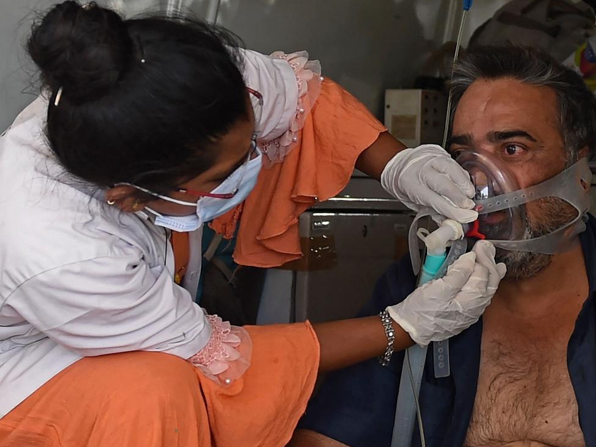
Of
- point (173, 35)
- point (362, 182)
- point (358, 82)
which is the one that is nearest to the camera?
point (173, 35)

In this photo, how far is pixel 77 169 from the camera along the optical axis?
106 cm

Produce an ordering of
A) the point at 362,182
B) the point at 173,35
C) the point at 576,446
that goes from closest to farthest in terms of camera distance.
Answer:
the point at 173,35 → the point at 576,446 → the point at 362,182

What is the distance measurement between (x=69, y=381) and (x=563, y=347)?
97 cm

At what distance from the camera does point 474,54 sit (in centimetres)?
160

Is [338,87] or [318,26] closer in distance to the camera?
[338,87]

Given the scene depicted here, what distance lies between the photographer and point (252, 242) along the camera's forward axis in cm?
165

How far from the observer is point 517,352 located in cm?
153

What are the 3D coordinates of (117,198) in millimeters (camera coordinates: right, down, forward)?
(-281, -39, 1127)

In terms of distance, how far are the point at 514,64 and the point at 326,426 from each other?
33.8 inches

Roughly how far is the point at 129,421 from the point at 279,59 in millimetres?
816

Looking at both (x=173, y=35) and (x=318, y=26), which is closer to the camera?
(x=173, y=35)

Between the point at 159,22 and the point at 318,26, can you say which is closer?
the point at 159,22

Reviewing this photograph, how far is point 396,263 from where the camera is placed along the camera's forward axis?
5.38ft

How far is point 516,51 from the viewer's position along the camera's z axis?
156cm

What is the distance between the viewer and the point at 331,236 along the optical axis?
2.20 metres

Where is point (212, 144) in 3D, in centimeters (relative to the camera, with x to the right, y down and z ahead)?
(-12, -12, 106)

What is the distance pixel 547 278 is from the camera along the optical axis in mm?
1517

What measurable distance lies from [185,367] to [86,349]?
16cm

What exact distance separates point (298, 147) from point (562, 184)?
21.4 inches

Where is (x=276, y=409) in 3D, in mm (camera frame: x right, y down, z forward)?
(-37, 321, 1249)

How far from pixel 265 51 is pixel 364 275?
0.86 m

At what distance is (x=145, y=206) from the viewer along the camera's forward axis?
1162 mm
